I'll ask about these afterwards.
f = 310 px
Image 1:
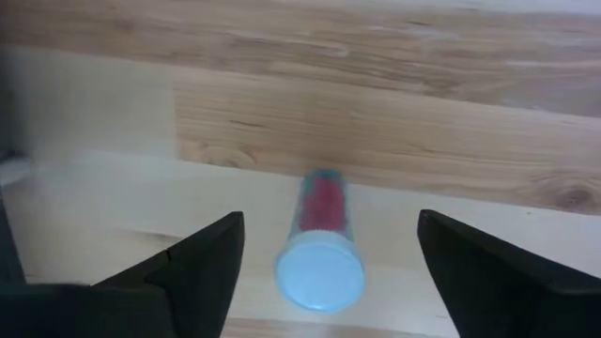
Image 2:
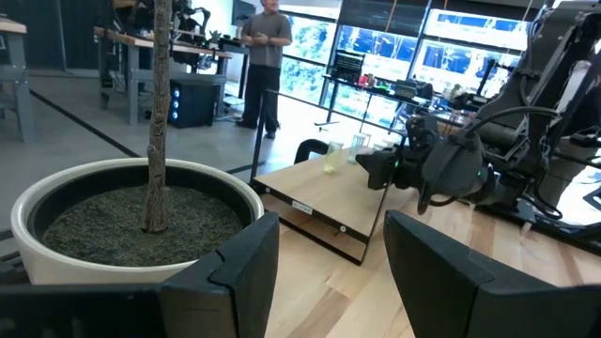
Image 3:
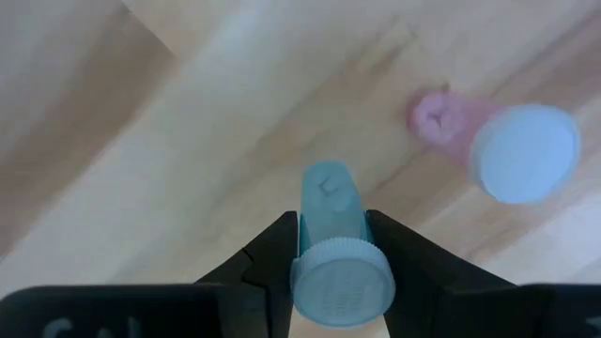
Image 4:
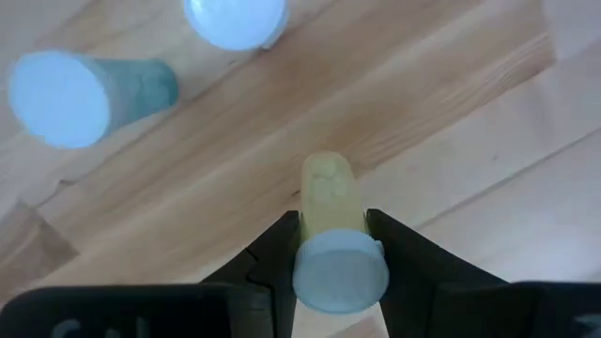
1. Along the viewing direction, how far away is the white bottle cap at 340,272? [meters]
0.077 metres.
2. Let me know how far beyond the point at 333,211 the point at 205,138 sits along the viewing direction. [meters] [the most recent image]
0.062 metres.
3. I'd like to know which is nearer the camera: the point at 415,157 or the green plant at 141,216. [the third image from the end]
The green plant at 141,216.
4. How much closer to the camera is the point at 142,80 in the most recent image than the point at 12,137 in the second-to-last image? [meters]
0.034 metres.
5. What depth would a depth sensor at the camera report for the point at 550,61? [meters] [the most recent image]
0.150 metres.
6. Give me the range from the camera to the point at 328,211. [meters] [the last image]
0.095 metres.
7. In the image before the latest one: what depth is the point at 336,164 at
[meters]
0.137 metres.
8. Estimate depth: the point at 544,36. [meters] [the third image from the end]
0.419 metres.
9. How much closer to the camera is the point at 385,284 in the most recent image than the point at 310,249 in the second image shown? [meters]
0.327 metres.
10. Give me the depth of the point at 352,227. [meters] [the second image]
0.385 metres.
